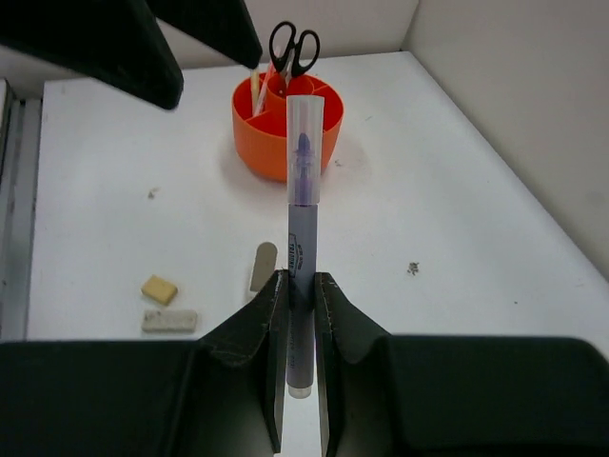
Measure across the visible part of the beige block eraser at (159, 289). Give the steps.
Physical span ≈ 3.6 cm
Edges: (145, 282), (173, 297)
Span in pixels = √((173 - 145)² + (297 - 282)²) = 32 px
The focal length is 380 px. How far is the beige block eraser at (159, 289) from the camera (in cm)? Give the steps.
Distance = focal length · physical span / span in pixels = 380 · 3.6 / 32 = 42.8 cm
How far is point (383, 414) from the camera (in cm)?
3.9
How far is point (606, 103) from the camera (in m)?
0.474
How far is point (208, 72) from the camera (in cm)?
67.8
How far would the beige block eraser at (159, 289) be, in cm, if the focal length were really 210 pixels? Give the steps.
Distance = focal length · physical span / span in pixels = 210 · 3.6 / 32 = 23.6 cm
